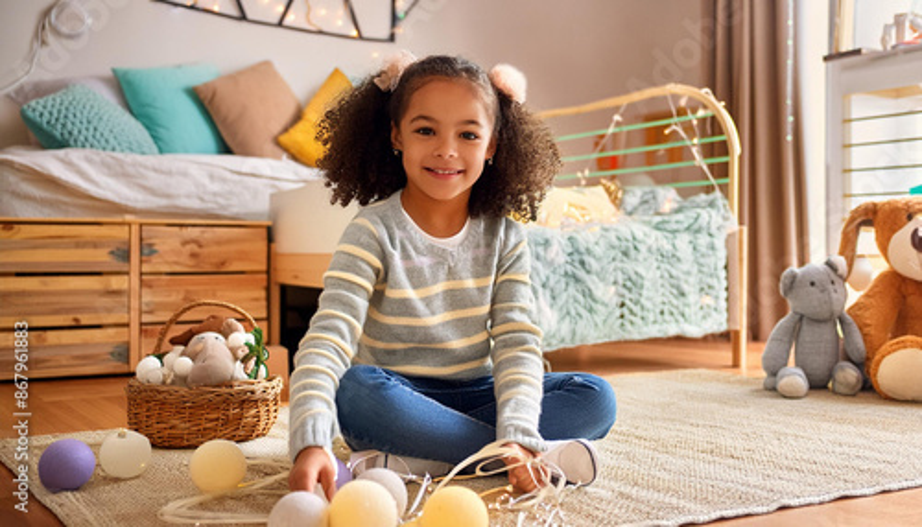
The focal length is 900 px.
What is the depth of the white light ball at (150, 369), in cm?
151.2
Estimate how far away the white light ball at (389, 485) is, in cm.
97.2
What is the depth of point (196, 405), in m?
1.466
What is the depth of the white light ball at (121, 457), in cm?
121.8
